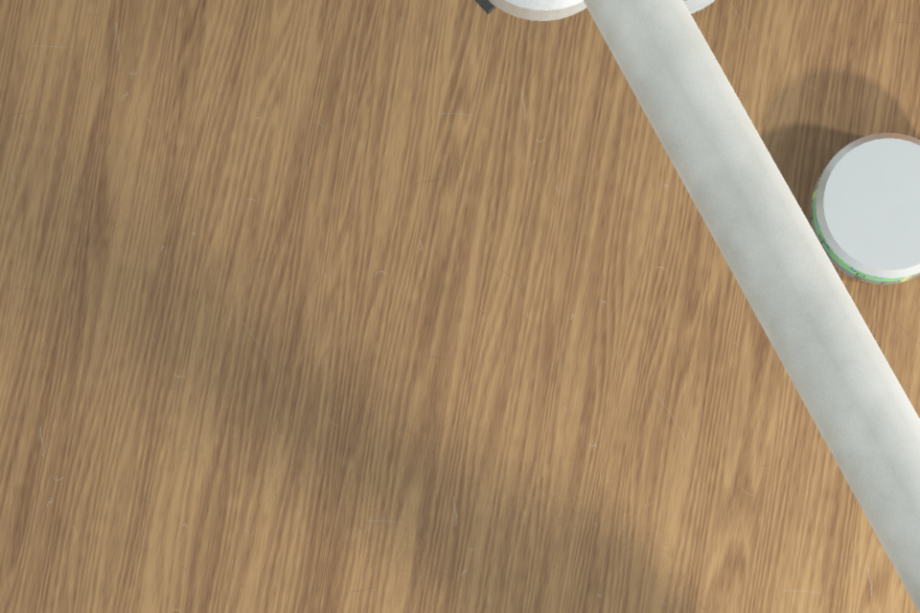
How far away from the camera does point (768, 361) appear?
5.795ft

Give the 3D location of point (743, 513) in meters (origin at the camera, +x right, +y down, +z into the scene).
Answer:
(0.164, 0.120, 1.755)

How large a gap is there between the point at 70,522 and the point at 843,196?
0.484 m

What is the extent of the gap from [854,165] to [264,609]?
16.76 inches

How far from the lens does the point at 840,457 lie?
1284mm

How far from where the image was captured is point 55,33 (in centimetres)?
179.0

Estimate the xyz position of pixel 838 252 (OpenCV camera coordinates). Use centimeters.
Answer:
(21.7, -3.1, 174.2)

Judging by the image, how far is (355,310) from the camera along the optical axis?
176.9 cm

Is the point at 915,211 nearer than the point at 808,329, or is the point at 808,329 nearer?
the point at 808,329

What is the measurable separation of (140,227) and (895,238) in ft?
1.440

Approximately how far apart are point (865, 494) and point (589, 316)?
0.510m

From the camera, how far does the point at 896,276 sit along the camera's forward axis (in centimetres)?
174.1

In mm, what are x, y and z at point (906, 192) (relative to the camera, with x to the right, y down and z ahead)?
(257, -65, 1744)

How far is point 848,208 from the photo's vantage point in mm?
1743

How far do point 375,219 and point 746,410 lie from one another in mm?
243

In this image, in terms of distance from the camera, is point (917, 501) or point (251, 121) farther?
point (251, 121)

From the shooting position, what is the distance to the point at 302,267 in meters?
1.773

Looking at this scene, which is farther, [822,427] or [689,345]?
[689,345]

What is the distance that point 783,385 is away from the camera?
1.765 meters

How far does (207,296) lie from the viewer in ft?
5.808

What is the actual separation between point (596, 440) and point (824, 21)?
28.3 centimetres
